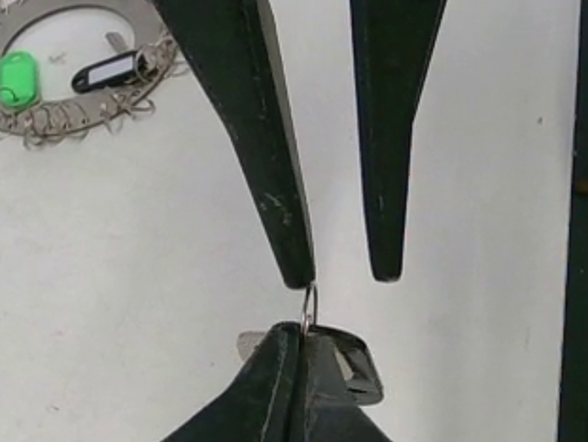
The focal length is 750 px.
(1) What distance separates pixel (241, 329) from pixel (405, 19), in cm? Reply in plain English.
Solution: The vector from pixel (241, 329) to pixel (405, 19) has a length of 24.9 cm.
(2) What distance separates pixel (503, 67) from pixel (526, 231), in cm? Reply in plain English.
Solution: The vector from pixel (503, 67) to pixel (526, 231) has a length of 11.6 cm.
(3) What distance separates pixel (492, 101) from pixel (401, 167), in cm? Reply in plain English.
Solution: The vector from pixel (492, 101) to pixel (401, 167) has a length of 30.3 cm.
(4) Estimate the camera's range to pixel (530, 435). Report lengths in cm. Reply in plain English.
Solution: The distance between the lens and pixel (530, 435) is 30.6 cm.
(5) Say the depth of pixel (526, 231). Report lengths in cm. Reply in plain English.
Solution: Looking through the camera, pixel (526, 231) is about 36.6 cm away.
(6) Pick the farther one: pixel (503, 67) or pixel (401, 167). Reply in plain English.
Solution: Of pixel (503, 67) and pixel (401, 167), the more distant from the viewpoint is pixel (503, 67).
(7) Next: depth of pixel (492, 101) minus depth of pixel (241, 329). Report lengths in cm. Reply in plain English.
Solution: Relative to pixel (241, 329), pixel (492, 101) is further back by 6.7 cm.
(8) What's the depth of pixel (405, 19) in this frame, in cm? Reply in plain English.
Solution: The picture puts pixel (405, 19) at a depth of 12.0 cm.
